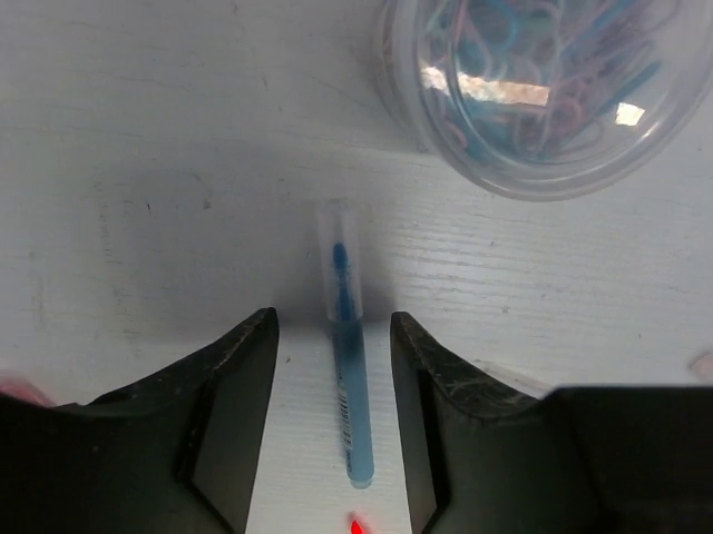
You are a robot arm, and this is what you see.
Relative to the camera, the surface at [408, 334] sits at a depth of 0.118 m.
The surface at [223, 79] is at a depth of 0.121 m.
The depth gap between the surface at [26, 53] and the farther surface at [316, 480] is 0.071 m.
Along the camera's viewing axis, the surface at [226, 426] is 0.094 m out.
